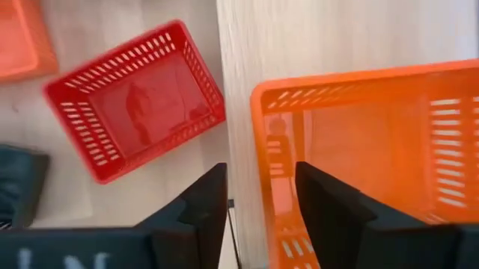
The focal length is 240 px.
**Question:** Relative position in the image: is the red basket at [137, 101] right or left of the orange basket at [368, 130]?
**Answer:** left

**Question:** compared to the orange basket at [368, 130], is the red basket at [137, 101] closer to or farther from the camera?
**Answer:** farther

